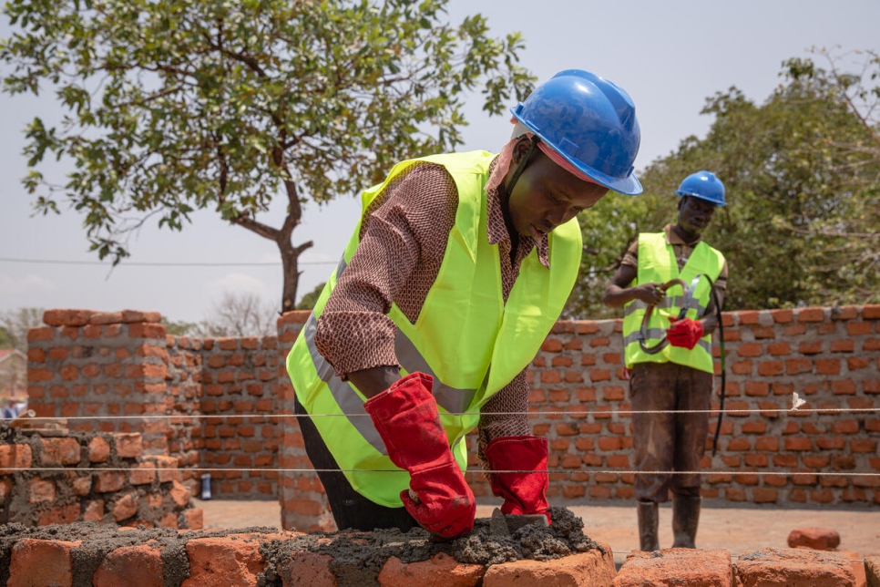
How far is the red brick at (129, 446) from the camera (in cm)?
520.7
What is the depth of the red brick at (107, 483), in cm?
501.2
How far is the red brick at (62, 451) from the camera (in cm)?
467.2
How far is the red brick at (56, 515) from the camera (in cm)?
465.2
